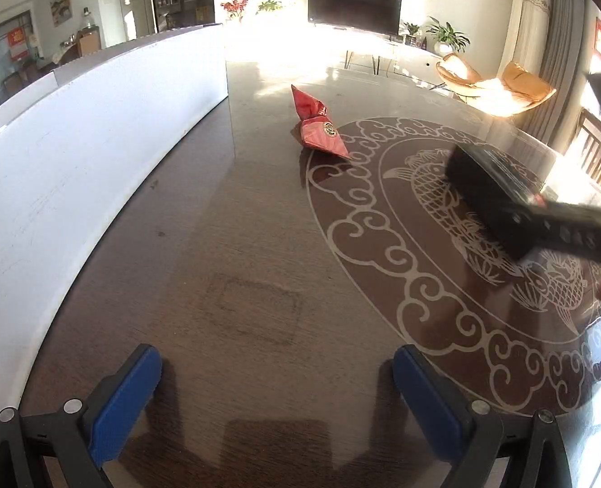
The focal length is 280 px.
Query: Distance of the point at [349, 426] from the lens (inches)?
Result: I'd estimate 3.7 inches.
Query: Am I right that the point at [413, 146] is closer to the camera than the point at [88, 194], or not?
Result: no
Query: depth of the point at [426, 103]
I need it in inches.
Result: Roughly 14.9 inches from the viewpoint.
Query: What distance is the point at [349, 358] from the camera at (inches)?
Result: I'd estimate 4.5 inches.
